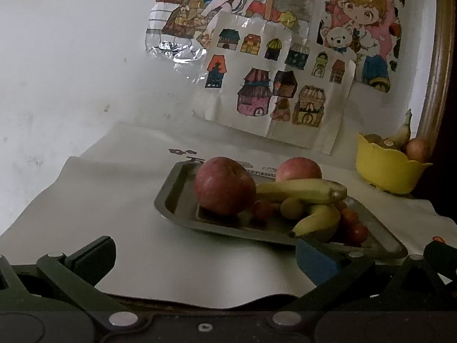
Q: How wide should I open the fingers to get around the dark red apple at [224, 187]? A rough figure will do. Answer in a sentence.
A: The span of the dark red apple at [224, 187] from edge to edge is 3 inches.
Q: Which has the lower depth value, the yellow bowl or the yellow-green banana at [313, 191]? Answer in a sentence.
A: The nearer to the camera, of the yellow bowl and the yellow-green banana at [313, 191], is the yellow-green banana.
